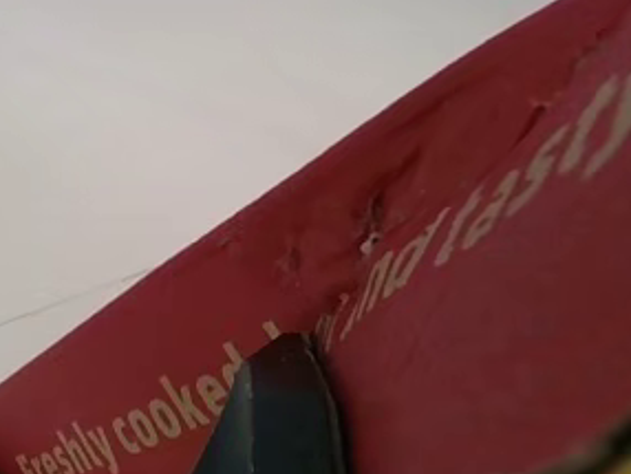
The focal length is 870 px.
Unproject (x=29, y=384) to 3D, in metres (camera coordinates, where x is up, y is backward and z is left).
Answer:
(-0.027, -0.153, 0.052)

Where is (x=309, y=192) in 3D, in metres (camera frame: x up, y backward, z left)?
(0.005, -0.096, 0.001)

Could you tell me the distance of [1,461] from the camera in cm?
17.3

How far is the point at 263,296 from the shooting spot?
0.102 m

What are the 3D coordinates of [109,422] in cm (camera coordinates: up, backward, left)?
(-2.9, -13.5, 3.3)

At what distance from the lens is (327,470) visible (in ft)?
0.224

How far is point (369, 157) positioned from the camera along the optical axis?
0.091 metres

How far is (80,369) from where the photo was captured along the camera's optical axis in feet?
0.449

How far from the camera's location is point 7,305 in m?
0.286

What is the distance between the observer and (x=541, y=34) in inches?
2.99

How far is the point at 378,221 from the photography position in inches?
3.60

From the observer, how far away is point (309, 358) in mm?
87
